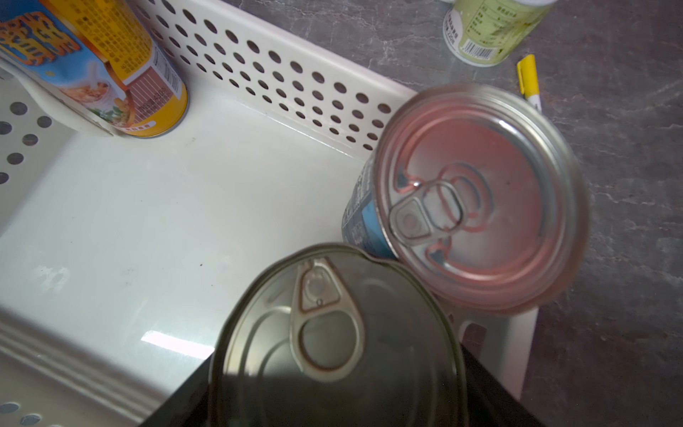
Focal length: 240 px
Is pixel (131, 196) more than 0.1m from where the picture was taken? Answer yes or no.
Yes.
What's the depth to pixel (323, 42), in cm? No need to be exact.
~23cm.
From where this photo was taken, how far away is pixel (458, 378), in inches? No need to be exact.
~3in.
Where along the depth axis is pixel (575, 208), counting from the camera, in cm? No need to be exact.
~9cm.
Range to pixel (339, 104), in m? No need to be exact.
~0.16m.
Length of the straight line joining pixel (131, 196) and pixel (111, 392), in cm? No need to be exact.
~13cm.
